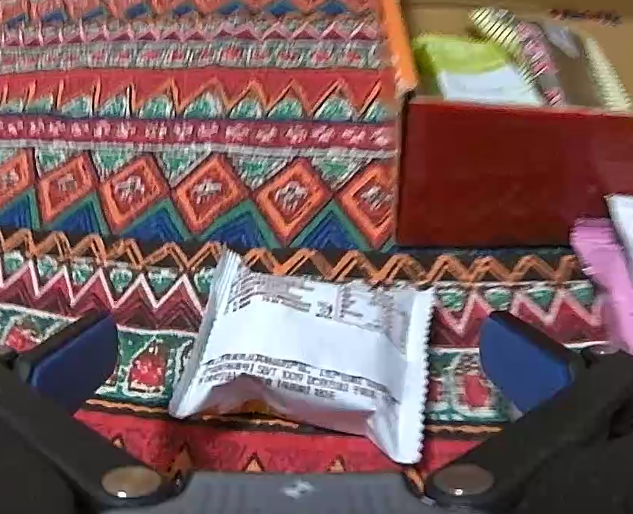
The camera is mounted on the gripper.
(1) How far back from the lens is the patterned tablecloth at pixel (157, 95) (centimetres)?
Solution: 29.3
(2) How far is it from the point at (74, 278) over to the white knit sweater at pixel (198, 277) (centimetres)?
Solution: not in frame
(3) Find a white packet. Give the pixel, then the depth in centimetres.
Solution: (317, 361), 15.7 centimetres
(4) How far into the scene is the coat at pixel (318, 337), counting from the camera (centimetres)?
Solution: not in this picture
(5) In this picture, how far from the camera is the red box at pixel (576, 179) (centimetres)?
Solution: 18.5
